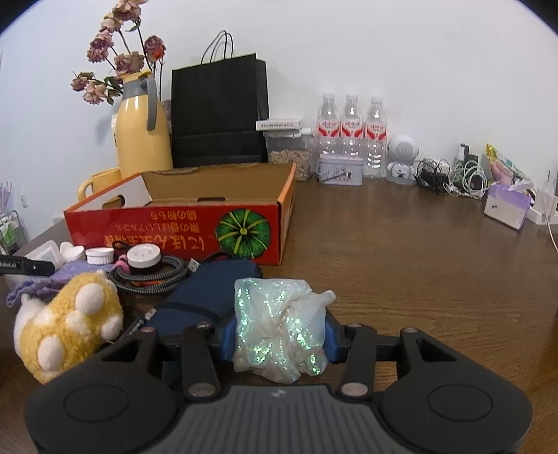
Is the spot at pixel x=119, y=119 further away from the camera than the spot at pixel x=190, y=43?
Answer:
no
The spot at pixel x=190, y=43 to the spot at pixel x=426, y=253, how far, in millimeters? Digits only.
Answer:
826
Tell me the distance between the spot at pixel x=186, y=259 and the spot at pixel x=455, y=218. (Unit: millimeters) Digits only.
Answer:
467
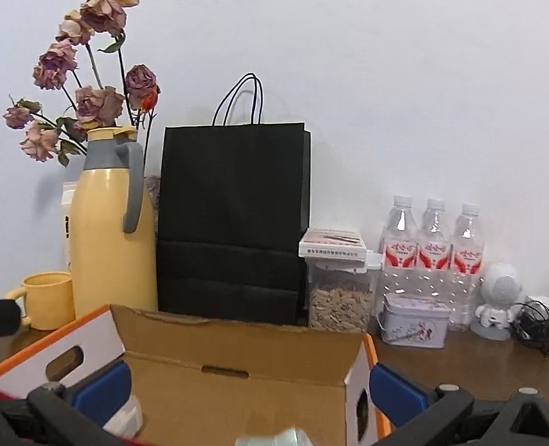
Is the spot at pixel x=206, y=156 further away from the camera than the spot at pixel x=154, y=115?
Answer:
no
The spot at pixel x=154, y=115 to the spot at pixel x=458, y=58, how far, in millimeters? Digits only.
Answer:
616
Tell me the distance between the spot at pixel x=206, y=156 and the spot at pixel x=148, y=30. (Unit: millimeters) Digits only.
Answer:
378
